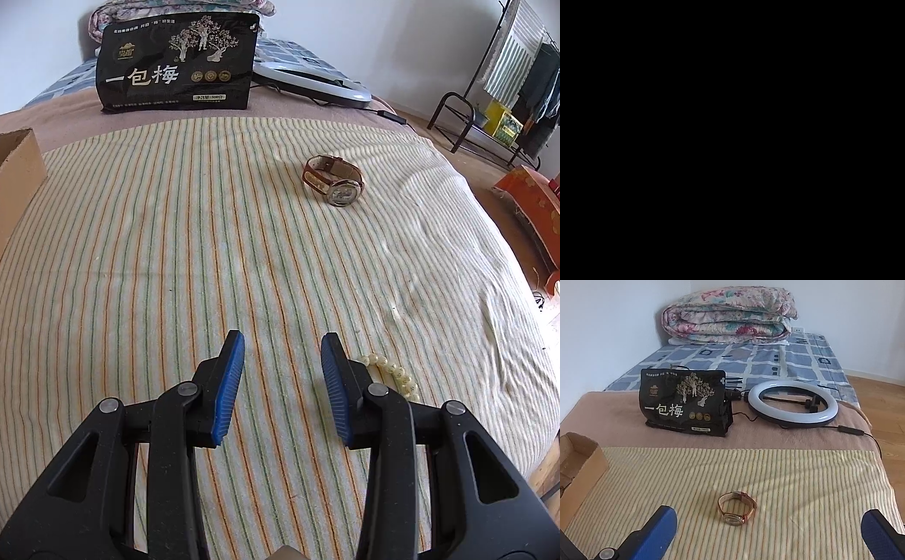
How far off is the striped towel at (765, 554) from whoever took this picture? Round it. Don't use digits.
Twenty-eight centimetres.
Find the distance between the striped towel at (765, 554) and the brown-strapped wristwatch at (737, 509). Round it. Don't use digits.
Nine centimetres.
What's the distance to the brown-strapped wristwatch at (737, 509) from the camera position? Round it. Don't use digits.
Thirty-five centimetres.
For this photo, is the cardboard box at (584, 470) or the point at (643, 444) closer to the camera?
The cardboard box at (584, 470).
